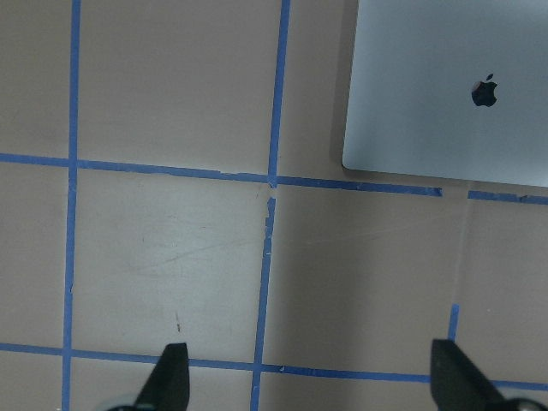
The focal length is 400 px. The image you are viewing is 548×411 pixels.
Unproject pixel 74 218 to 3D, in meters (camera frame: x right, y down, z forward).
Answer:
(-0.246, 0.014, 0.483)

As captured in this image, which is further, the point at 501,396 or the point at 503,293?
the point at 503,293

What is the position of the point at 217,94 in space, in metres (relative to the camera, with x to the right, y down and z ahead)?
(-0.069, -0.132, 0.467)

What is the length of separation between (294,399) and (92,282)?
0.969 ft

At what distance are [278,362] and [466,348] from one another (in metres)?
0.238

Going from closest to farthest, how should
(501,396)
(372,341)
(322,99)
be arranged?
(501,396) < (322,99) < (372,341)

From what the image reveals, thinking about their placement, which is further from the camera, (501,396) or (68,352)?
(68,352)

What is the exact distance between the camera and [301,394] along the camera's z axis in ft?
1.670

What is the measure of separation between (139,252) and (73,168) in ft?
0.420

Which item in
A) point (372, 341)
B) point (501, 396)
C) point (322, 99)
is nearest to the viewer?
point (501, 396)

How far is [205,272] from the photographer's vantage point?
19.34 inches

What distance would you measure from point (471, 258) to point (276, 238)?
241mm

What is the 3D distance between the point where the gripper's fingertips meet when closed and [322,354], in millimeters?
370

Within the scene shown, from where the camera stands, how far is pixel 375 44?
45.2 centimetres

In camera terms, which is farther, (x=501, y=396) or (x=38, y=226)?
(x=38, y=226)

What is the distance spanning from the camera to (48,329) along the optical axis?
0.499 meters

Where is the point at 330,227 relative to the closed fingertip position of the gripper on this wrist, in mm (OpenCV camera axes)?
(53, -33, 325)

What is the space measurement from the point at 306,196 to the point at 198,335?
0.222 metres

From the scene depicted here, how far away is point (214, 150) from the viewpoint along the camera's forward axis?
0.474 m

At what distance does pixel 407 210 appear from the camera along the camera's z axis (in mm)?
483

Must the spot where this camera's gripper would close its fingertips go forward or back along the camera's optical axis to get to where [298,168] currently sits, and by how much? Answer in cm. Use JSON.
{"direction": "forward", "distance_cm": 31.6}

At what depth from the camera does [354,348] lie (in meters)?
0.502

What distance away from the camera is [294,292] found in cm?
49.4

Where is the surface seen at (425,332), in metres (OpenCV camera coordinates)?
(0.189, 0.158, 0.500)

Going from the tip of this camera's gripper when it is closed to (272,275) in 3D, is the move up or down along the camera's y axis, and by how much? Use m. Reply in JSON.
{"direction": "down", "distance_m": 0.027}

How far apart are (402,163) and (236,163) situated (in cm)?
19.6

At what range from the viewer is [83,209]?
0.482 meters
